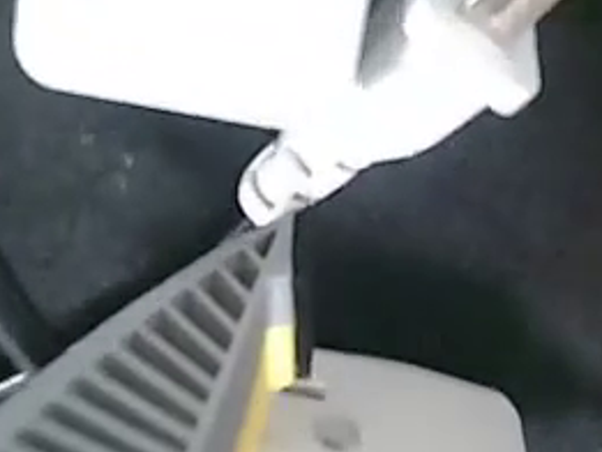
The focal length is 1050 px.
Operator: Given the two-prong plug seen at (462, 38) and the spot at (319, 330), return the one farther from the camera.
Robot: The spot at (319, 330)
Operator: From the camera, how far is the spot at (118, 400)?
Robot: 3.8 inches
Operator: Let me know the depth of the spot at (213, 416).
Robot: 3.8 inches
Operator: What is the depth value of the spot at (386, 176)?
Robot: 4.8 inches
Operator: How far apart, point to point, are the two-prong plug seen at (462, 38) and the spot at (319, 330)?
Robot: 2.1 inches
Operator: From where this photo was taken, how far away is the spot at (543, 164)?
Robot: 4.7 inches
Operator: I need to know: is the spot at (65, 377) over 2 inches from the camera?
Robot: Yes
